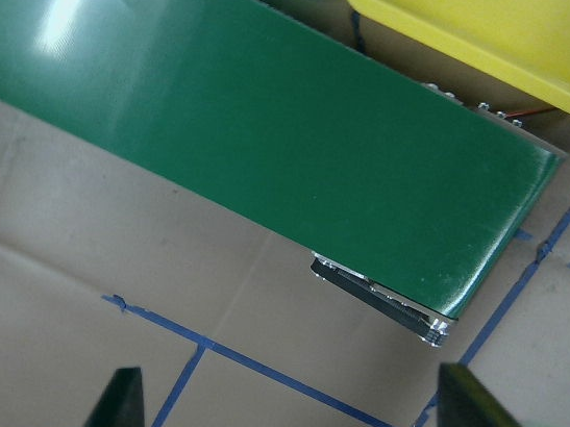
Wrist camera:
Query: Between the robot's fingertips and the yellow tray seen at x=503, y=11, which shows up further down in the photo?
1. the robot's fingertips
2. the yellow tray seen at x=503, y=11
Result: 1
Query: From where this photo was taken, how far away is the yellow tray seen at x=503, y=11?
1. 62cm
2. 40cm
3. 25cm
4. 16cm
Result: 2
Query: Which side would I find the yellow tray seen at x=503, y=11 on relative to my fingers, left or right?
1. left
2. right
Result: 2
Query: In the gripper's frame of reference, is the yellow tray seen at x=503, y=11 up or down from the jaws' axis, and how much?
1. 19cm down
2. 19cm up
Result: 2
